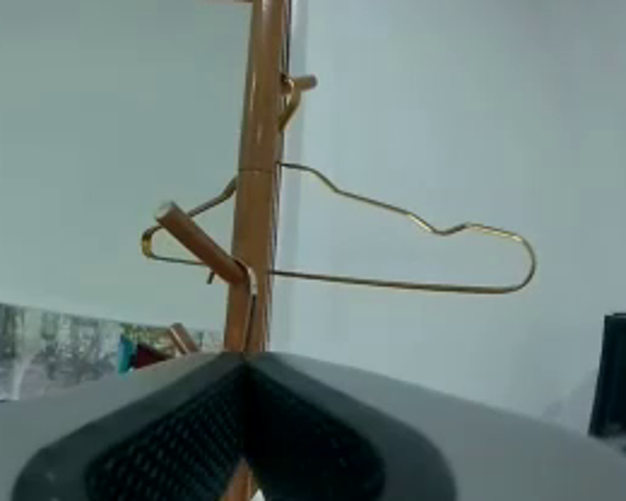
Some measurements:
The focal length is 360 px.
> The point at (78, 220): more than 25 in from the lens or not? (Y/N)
Y
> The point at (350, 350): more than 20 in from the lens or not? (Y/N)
Y
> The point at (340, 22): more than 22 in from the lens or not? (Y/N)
Y
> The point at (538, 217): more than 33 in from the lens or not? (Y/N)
Y
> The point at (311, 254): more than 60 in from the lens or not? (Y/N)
N
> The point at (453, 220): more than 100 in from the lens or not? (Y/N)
N
